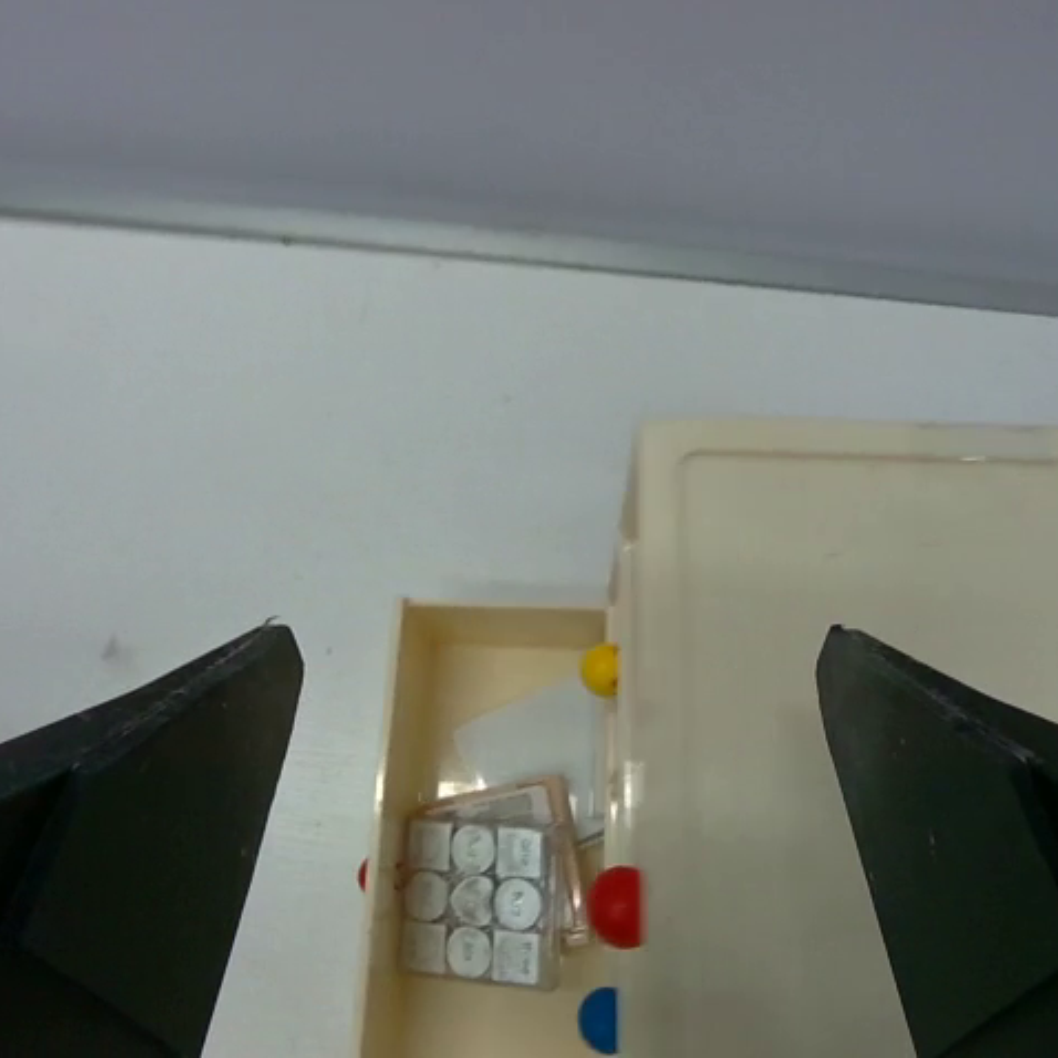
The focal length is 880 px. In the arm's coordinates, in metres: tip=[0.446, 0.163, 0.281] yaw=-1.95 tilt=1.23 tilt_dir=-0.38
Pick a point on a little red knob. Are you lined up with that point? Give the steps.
Little red knob: pixel (616, 893)
Going straight down, the gripper lands at: (553, 778)
Gap right in the picture: about 0.014 m
Gap up in the picture: about -0.041 m
Picture right, in the arm's axes = (cos(yaw), sin(yaw)) = (cos(-1.95), sin(-1.95)) = (-0.370, -0.929)
Picture up, in the arm's axes = (-sin(yaw), cos(yaw)) = (0.929, -0.370)
Move = gap right * picture right + gap up * picture up = 0.014 * (-0.370, -0.929) + (-0.041) * (0.929, -0.370) = (-0.043, 0.002) m
New position = tip + move = (0.446, 0.163) + (-0.043, 0.002) = (0.403, 0.165) m
Length of the move = sqrt((-0.043)^2 + 0.002^2) = 0.043 m
Lined up (within 0.02 m)? 0.043 >= 0.02, so no
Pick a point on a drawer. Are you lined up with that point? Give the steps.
Drawer: pixel (463, 658)
Going straight down, the gripper lands at: (553, 778)
Gap right in the picture: about -0.045 m
Gap up in the picture: about 0.061 m
Picture right, in the arm's axes = (cos(yaw), sin(yaw)) = (cos(-1.95), sin(-1.95)) = (-0.370, -0.929)
Picture up, in the arm's axes = (-sin(yaw), cos(yaw)) = (0.929, -0.370)
Move = gap right * picture right + gap up * picture up = -0.045 * (-0.370, -0.929) + 0.061 * (0.929, -0.370) = (0.073, 0.019) m
New position = tip + move = (0.446, 0.163) + (0.073, 0.019) = (0.519, 0.182) m
Length of the move = sqrt(0.073^2 + 0.019^2) = 0.075 m
Lined up (within 0.02 m)? 0.075 >= 0.02, so no
